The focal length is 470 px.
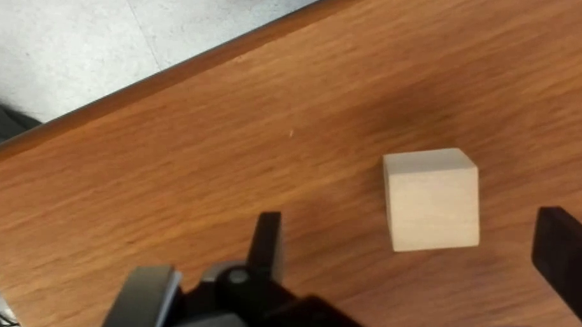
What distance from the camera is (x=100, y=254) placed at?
0.214 m

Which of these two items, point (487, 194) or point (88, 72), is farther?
point (88, 72)

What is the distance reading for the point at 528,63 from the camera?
0.544 ft

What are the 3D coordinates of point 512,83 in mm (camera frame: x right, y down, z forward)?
(82, -30, 168)

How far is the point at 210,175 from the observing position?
0.196 meters

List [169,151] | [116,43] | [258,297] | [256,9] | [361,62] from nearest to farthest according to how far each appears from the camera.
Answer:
[258,297], [361,62], [169,151], [256,9], [116,43]

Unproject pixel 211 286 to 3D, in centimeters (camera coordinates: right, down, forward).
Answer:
(-1.9, 3.0, 11.4)

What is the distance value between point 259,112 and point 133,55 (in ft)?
2.804

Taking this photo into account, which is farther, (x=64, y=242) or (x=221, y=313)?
(x=64, y=242)

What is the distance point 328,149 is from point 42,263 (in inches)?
5.52

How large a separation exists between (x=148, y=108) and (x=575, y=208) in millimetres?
174

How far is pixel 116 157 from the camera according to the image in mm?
201

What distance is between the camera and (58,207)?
211 mm

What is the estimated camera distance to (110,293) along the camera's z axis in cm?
21.8

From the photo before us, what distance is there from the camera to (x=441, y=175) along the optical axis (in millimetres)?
148

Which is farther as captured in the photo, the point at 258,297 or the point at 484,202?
the point at 484,202

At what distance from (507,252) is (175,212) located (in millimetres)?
140

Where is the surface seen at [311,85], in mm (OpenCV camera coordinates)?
(8, -30, 180)

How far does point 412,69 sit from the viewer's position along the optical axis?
173 mm

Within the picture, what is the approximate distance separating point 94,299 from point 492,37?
0.203 meters

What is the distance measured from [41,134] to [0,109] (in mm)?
947

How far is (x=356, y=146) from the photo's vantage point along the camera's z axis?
18.3 centimetres

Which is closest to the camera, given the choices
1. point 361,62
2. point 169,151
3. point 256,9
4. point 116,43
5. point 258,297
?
point 258,297
